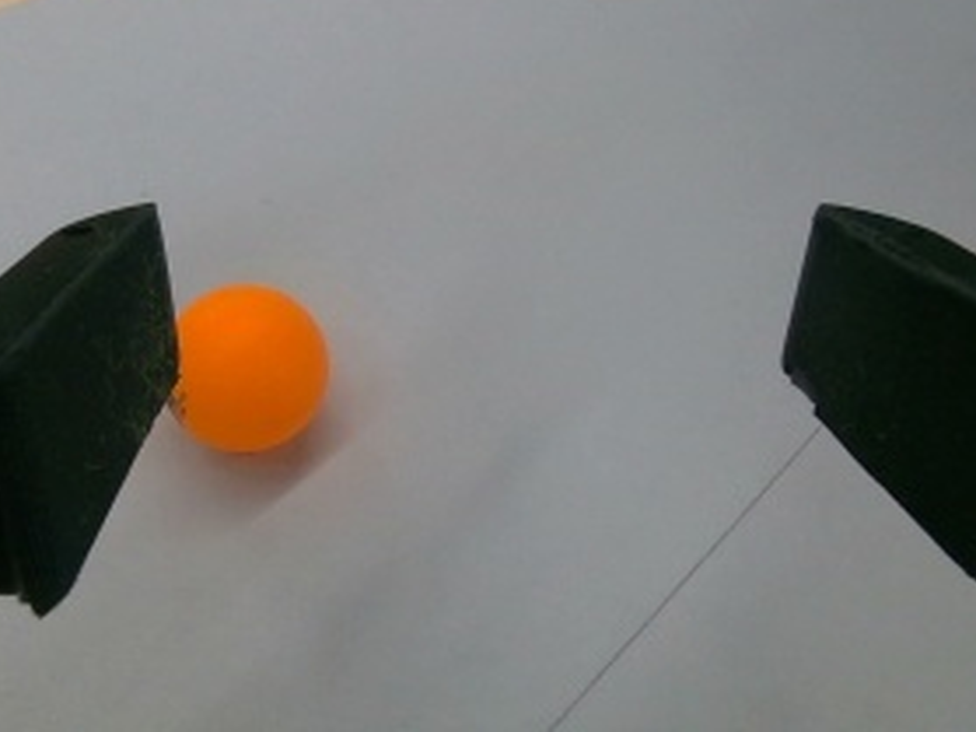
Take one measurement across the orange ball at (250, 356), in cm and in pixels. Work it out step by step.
Physical span ≈ 3.8 cm
Edge pixels: (250, 285), (250, 450)
Span in the image = 450 - 285 = 165 px
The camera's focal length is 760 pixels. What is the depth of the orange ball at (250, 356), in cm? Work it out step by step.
Depth = focal length × physical span / span in the image = 760 × 3.8 / 165 = 17.5 cm
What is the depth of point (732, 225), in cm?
25.1
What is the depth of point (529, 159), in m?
0.26
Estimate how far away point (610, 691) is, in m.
0.17
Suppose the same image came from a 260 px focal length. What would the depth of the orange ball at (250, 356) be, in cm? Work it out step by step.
Depth = focal length × physical span / span in the image = 260 × 3.8 / 165 = 6.0 cm
